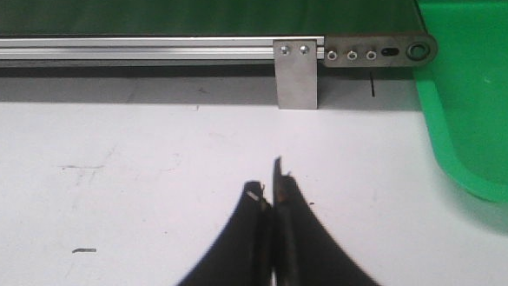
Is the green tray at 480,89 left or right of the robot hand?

Right.

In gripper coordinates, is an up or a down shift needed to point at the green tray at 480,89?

Down.

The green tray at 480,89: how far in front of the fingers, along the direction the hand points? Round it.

25 cm.

